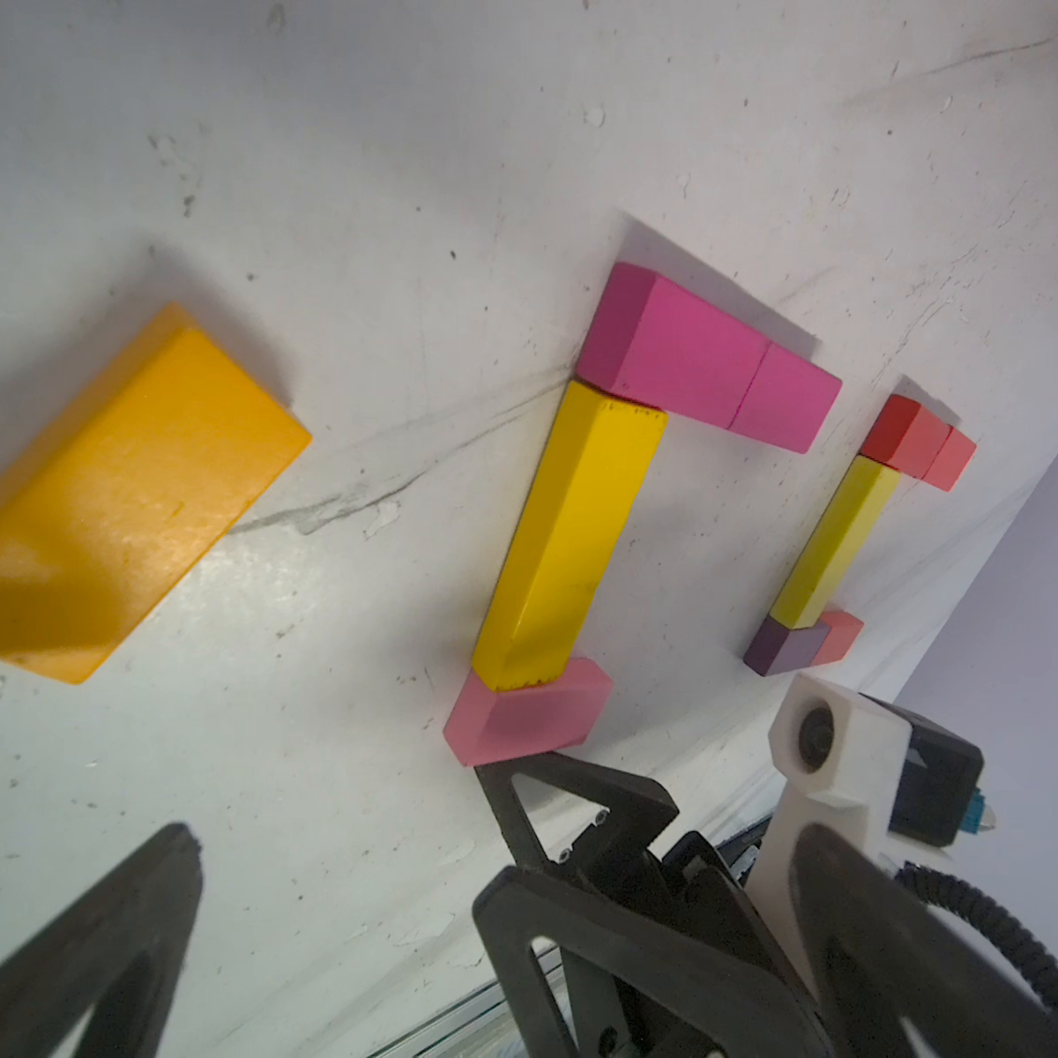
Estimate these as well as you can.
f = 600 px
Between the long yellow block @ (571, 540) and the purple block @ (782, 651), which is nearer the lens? long yellow block
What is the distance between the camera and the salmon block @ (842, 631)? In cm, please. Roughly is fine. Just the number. 36
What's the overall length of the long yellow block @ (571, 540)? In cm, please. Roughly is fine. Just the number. 9
